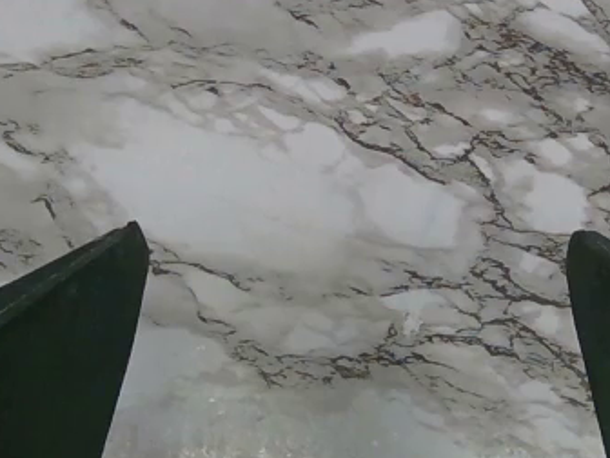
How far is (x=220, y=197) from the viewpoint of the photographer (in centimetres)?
20.9

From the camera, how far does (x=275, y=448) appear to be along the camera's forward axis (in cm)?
18.4

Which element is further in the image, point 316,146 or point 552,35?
point 552,35

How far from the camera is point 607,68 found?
23.5cm

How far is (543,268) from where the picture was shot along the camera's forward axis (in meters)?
0.21

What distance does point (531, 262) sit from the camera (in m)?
0.21

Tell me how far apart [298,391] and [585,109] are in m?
0.13

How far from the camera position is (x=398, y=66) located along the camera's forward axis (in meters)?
0.23

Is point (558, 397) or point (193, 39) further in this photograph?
point (193, 39)

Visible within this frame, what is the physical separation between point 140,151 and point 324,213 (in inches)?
2.22

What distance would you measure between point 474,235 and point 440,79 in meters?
0.06

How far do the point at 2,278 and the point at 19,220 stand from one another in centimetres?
1.6

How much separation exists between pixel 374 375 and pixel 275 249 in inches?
1.73

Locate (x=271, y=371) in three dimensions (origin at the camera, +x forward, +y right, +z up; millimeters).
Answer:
(192, -8, -37)

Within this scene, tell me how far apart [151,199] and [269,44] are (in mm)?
64

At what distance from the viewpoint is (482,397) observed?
0.19 metres

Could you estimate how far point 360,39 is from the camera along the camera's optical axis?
0.23 metres

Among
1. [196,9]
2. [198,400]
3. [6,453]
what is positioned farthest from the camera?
[196,9]

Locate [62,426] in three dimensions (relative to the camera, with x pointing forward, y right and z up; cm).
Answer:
(11.9, -3.7, -3.0)

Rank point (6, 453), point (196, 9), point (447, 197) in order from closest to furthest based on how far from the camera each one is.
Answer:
point (6, 453) < point (447, 197) < point (196, 9)

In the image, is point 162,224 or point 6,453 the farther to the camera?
point 162,224

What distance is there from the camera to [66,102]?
0.22m

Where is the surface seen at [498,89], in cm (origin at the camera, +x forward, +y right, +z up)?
(22.9, 6.4, 4.6)
